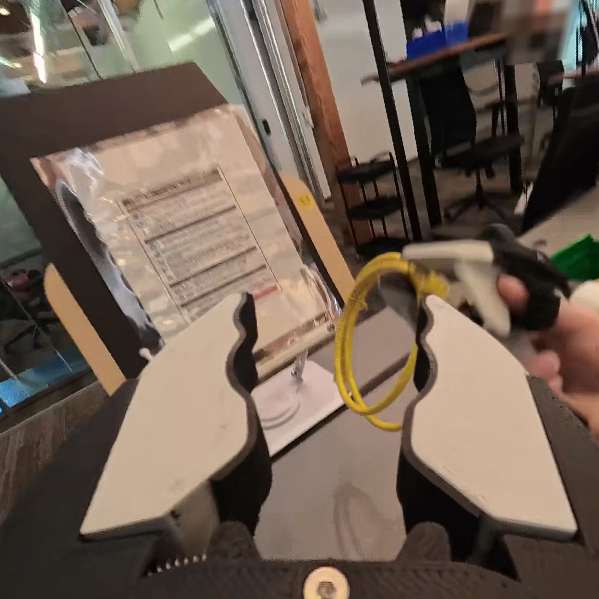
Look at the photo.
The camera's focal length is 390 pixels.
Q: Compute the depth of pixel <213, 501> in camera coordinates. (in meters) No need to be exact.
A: Roughly 0.07 meters.
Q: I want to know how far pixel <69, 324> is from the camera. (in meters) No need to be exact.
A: Estimated at 0.44 meters.
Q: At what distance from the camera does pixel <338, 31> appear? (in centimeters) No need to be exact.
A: Around 503 centimeters.
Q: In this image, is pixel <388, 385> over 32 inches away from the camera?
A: Nope
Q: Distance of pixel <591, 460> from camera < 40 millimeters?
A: Nope
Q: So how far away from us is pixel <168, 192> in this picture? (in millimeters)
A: About 483 millimeters.
